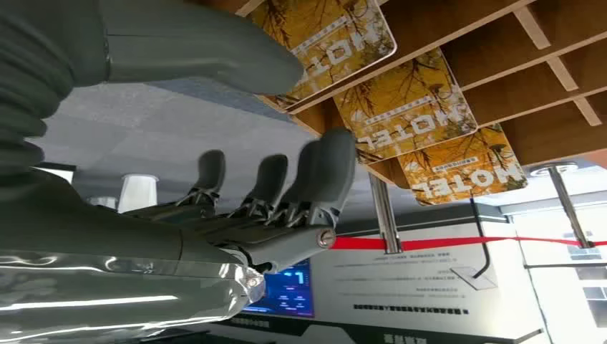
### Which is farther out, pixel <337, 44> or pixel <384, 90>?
I think pixel <384, 90>.

